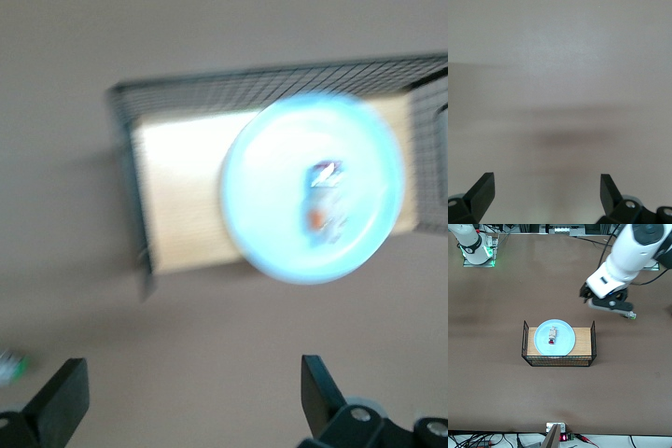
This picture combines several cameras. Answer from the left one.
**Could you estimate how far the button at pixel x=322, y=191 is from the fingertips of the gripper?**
25.5 centimetres

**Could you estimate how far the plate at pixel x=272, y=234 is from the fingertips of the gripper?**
22.7 centimetres

